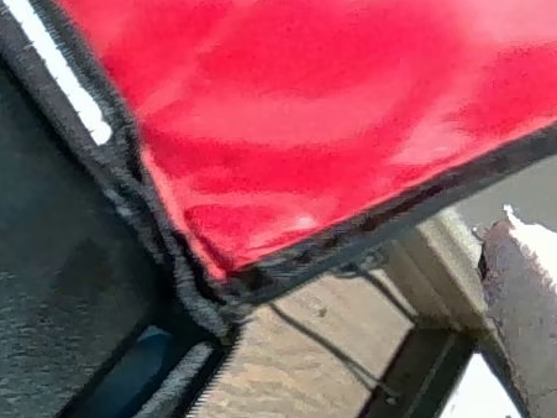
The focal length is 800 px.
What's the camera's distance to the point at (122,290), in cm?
27.7 centimetres

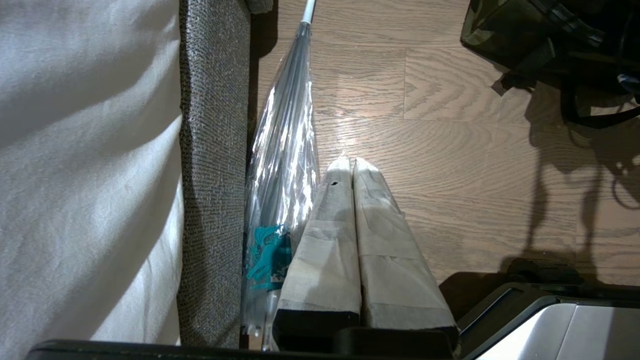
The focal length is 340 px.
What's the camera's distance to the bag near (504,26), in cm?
51.7 centimetres

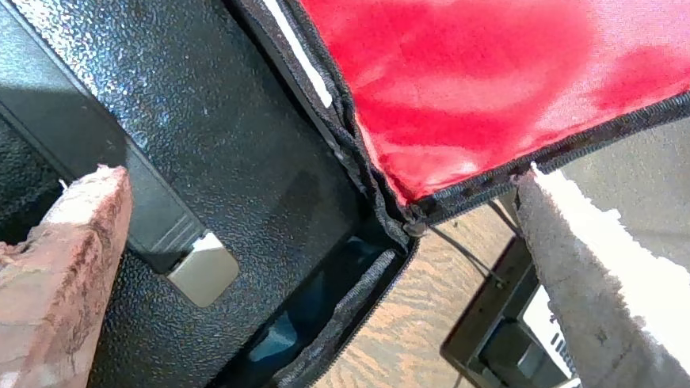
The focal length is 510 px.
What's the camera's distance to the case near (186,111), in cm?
20.3 centimetres

